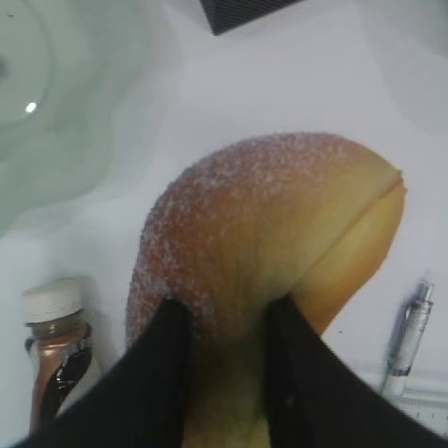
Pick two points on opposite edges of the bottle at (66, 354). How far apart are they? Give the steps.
True size ~ 3.3 cm
Edge pixels: (31, 356), (92, 353)
Size in the image = sqrt((92 - 31)**2 + (356 - 353)**2) = 61 px
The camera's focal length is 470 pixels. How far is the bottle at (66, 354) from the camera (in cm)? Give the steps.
Distance = focal length * true size / size in the image = 470 * 3.3 / 61 = 25.4 cm
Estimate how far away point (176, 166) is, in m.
0.30
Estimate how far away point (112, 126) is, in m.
0.29
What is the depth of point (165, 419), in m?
0.07
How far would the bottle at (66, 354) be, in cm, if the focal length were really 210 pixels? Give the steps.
Distance = focal length * true size / size in the image = 210 * 3.3 / 61 = 11.4 cm
